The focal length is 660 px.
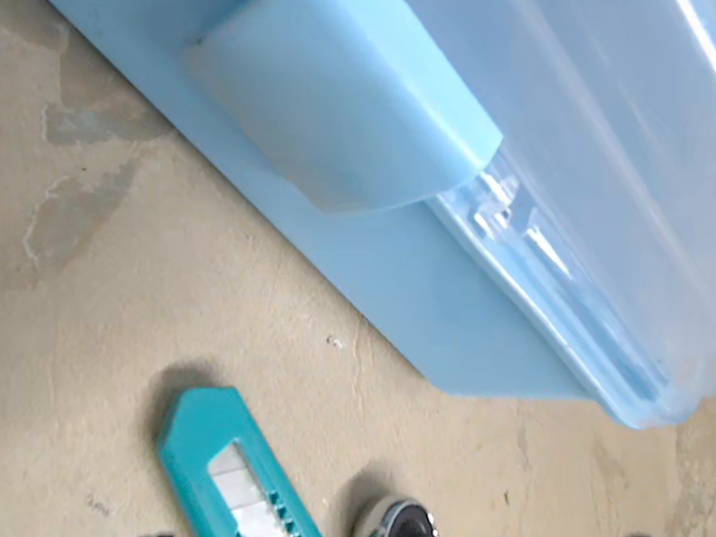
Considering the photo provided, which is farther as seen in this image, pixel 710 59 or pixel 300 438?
pixel 300 438

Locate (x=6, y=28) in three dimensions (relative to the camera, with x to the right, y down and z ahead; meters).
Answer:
(-0.081, -0.052, 0.152)

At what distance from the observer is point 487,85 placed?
11.6cm

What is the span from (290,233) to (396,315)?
0.040 metres

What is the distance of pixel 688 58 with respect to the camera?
0.332 feet

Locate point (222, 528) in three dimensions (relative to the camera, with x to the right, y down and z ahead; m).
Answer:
(-0.033, 0.058, 0.169)

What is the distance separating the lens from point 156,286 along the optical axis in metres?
0.172

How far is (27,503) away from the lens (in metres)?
0.150

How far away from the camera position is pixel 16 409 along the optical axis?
149 mm

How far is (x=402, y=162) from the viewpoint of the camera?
0.384ft

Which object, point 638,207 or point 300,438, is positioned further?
point 300,438

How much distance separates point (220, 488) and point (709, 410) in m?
0.338

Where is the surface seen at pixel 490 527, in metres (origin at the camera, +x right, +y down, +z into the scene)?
(0.049, 0.088, 0.250)

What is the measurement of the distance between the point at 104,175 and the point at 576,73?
0.115 metres

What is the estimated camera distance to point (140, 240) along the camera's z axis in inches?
6.69

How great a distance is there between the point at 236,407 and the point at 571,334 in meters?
0.086

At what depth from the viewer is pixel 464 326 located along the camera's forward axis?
7.30 inches

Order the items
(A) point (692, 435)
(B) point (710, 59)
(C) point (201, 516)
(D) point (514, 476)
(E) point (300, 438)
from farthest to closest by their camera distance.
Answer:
(A) point (692, 435)
(D) point (514, 476)
(E) point (300, 438)
(C) point (201, 516)
(B) point (710, 59)

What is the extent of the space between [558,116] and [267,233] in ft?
0.334

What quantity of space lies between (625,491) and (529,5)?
27.8 cm

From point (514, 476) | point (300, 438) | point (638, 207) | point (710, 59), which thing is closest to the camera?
point (710, 59)

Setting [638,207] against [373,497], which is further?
[373,497]

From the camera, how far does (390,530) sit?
199 millimetres
